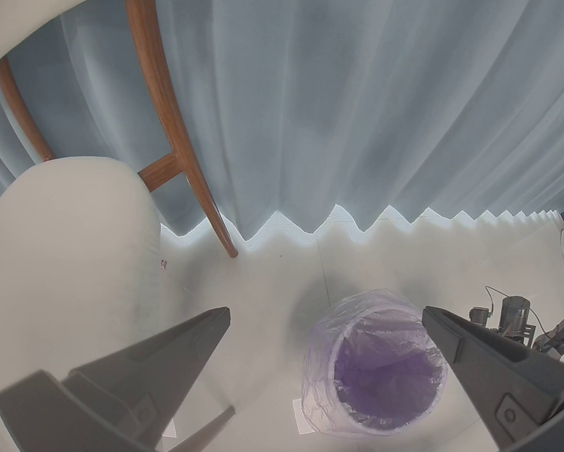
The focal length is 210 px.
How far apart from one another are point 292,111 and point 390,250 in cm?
56.2

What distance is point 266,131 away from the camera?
381mm

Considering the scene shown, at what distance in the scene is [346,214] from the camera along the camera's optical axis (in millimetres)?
725

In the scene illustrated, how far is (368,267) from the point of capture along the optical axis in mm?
629

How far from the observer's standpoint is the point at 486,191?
0.57m

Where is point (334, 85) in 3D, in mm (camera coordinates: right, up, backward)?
(70, 207, -260)

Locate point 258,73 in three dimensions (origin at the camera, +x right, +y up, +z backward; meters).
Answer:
(-0.044, 0.227, -0.268)

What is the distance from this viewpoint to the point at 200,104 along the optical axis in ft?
0.95

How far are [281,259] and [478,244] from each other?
0.87m

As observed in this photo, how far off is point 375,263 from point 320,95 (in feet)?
1.78

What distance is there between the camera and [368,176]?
1.712ft

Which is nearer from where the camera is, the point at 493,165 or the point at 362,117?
the point at 362,117

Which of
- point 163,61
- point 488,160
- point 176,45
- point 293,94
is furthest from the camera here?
point 488,160

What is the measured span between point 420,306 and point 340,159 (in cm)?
54.7

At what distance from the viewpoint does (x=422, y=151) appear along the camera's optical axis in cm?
34.5

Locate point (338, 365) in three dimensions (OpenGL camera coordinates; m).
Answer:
(0.084, -0.230, -0.297)

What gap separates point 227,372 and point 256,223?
40.2cm

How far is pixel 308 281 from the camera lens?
596 millimetres

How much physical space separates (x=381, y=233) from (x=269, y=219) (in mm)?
404

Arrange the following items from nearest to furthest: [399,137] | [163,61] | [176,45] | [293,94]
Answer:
[163,61] < [176,45] < [293,94] < [399,137]

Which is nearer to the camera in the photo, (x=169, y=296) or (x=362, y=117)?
(x=362, y=117)

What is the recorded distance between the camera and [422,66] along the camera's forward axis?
0.26 m

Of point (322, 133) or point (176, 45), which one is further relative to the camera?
point (322, 133)
